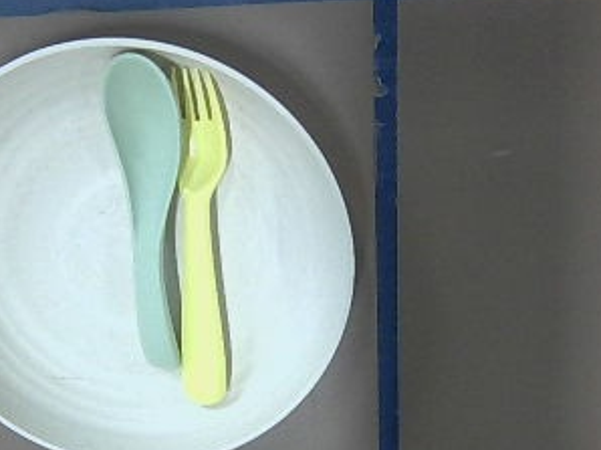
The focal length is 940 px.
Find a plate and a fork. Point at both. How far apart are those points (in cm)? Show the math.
Plate: at (17, 218), depth ≈ 43.5 cm
Fork: at (204, 364), depth ≈ 44.0 cm
Gap in the image plane ≈ 10.9 cm
Depth gap = 44.0 - 43.5 = 0.5 cm
Straight-line distance = √(gap in the image plane² + depth gap²) = √(10.9² + 0.5²) = 10.9 cm
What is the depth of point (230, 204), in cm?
42.7
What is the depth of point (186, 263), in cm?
42.6
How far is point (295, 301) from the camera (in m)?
0.44
